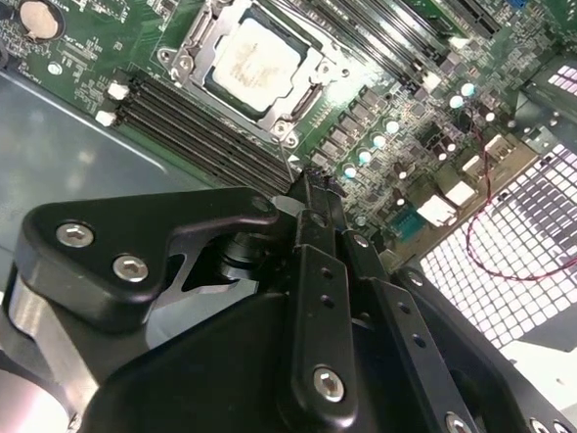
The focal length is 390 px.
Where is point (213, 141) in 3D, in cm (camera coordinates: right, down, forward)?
(-5.0, -5.0, 26.0)

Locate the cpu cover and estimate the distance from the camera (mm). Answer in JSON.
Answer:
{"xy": [187, 52], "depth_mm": 225}

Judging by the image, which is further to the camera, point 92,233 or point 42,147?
point 42,147

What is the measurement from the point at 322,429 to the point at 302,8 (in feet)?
0.709

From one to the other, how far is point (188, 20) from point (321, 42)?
0.077 m

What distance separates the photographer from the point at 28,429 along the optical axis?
0.291 meters

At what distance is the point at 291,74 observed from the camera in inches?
9.07

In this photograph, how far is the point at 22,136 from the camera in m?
0.253

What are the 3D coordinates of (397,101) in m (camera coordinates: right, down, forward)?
(0.069, -0.073, 0.246)

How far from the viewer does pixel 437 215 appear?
0.260 metres

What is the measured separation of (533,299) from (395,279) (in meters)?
0.121

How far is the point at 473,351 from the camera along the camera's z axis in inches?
3.70

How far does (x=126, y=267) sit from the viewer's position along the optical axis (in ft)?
0.229

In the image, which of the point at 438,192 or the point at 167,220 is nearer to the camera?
the point at 167,220

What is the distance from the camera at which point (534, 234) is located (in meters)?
0.207

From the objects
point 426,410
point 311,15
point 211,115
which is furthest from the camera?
point 211,115

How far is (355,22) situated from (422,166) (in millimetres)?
108

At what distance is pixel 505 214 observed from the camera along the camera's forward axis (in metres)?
0.230
